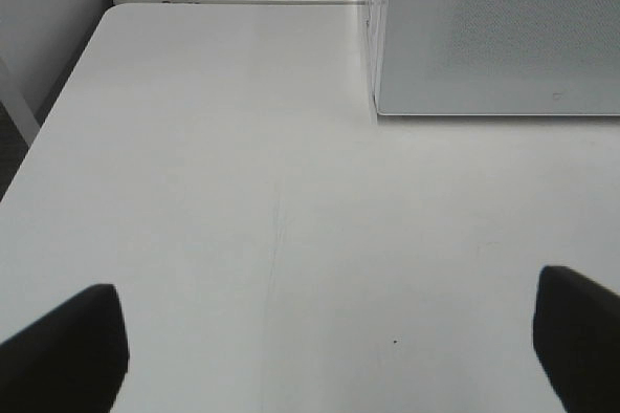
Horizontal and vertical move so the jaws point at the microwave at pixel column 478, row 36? 0.132 m to the right and 0.034 m up
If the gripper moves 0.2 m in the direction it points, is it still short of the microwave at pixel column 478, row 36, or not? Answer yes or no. yes
